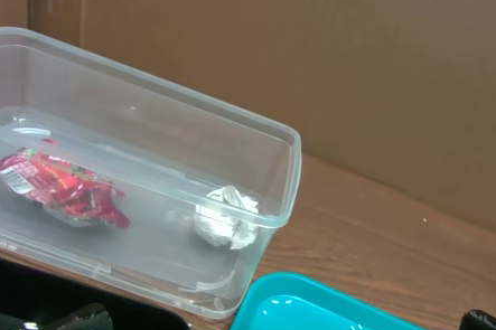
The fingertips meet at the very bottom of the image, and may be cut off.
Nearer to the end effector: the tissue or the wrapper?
tissue
